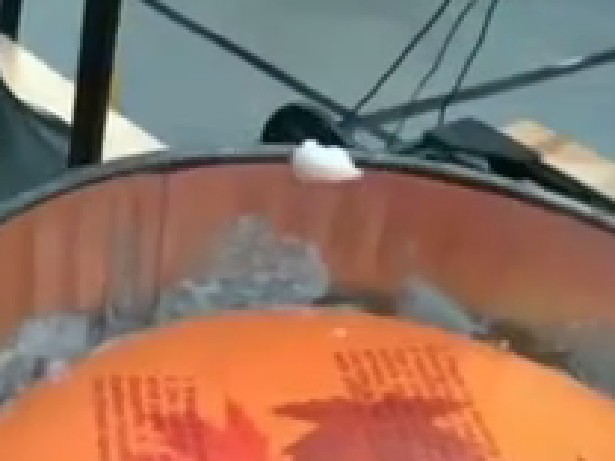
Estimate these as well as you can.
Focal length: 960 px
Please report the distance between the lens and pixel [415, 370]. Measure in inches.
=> 3.5in
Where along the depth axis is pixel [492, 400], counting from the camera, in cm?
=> 8.9cm
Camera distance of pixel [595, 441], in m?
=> 0.086m
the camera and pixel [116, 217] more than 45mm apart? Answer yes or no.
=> yes
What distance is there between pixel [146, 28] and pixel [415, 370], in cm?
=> 300.9cm
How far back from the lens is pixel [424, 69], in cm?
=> 319.8cm
